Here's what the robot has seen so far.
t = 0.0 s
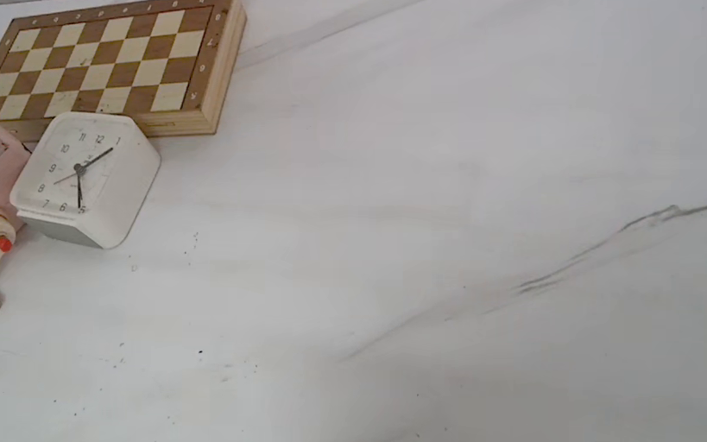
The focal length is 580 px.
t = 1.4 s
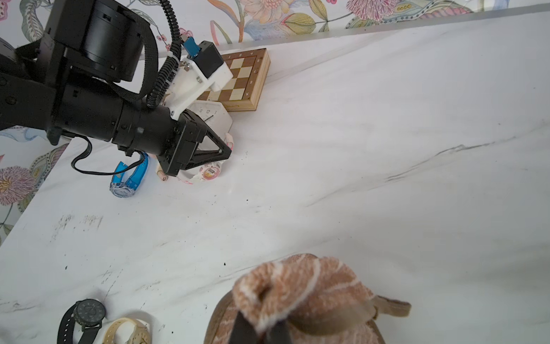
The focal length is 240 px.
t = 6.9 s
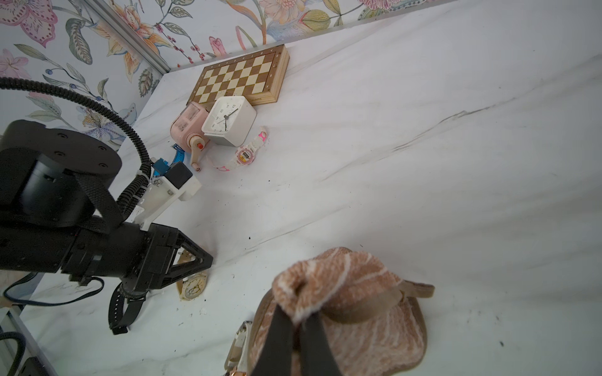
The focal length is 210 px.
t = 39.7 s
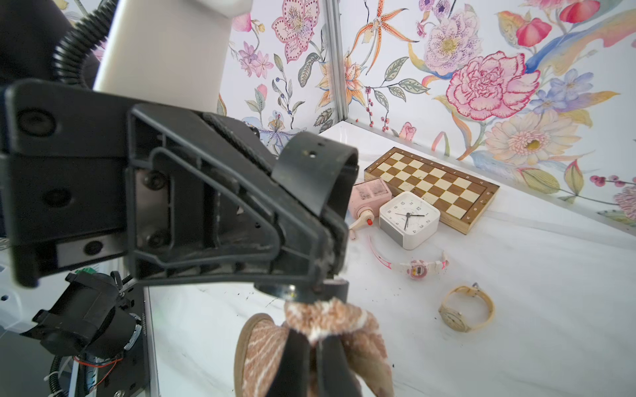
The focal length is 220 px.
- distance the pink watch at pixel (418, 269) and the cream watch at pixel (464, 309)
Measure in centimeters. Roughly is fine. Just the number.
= 8
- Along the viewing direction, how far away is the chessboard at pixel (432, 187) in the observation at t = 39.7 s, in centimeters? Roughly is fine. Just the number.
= 47
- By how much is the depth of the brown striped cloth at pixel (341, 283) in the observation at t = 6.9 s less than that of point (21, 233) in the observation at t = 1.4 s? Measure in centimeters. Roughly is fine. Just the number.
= 40
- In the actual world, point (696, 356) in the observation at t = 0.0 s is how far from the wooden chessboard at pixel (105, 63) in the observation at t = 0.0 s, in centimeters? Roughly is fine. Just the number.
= 44
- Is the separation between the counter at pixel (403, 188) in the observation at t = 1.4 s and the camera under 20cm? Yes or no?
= no
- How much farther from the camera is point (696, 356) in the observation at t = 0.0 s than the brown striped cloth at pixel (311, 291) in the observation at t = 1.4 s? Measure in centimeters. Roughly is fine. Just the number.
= 21
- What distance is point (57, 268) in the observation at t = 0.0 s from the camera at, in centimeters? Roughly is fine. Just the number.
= 40
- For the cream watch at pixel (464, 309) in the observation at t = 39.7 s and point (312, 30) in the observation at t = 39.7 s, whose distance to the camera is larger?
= point (312, 30) in the observation at t = 39.7 s
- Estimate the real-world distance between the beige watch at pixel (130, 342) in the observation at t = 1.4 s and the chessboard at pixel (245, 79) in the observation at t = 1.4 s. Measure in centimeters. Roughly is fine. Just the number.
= 41
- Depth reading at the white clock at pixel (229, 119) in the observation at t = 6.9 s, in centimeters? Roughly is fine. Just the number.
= 40
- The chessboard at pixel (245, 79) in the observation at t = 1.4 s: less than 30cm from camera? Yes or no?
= no
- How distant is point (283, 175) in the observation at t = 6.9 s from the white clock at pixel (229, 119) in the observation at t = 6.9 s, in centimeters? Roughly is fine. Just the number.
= 16
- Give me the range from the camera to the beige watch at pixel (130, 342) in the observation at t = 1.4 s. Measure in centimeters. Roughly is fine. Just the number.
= 28
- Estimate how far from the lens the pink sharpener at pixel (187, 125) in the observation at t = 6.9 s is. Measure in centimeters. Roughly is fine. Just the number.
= 42
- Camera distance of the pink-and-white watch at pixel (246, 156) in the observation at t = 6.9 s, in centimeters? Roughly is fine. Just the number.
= 37
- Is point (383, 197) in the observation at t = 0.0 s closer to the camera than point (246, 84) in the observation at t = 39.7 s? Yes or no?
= yes
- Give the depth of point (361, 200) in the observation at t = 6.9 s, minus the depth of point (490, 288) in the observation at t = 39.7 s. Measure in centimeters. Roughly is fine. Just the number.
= -7
